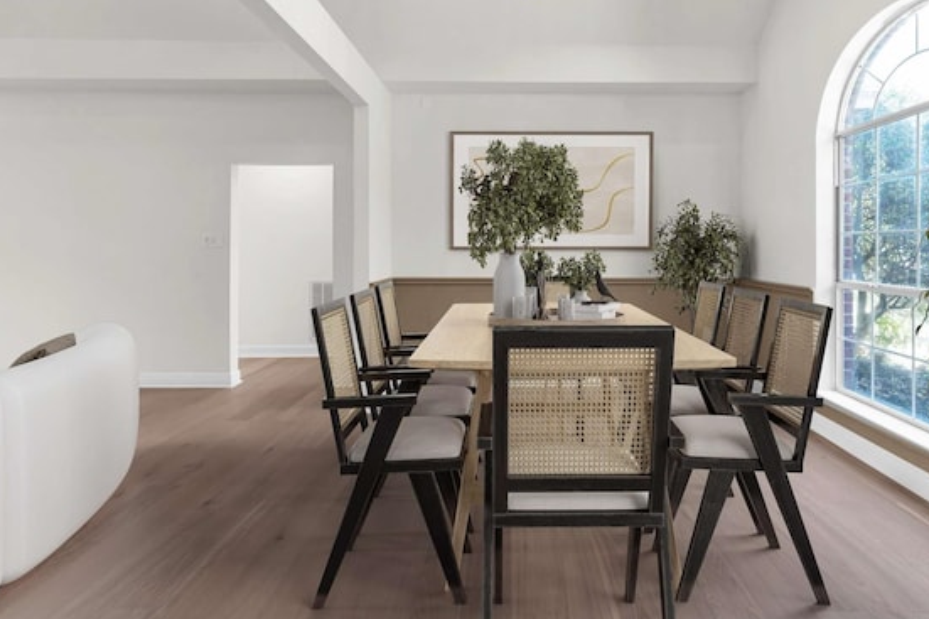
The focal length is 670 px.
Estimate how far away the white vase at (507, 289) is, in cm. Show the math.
Edge pixels: (509, 253), (509, 319)
True size: about 29.3 cm
Size in pixels = 319 - 253 = 66 px
Depth = focal length * true size / size in pixels = 670 * 29.3 / 66 = 297.4 cm
